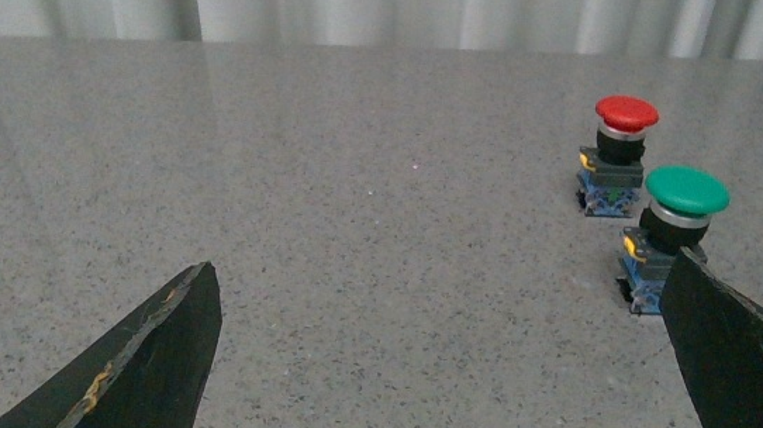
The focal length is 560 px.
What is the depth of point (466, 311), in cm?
30.0
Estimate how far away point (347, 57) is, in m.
0.665
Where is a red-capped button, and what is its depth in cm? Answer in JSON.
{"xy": [629, 114], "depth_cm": 34.7}
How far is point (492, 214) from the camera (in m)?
0.380
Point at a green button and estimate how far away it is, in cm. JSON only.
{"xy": [686, 190], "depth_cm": 27.1}
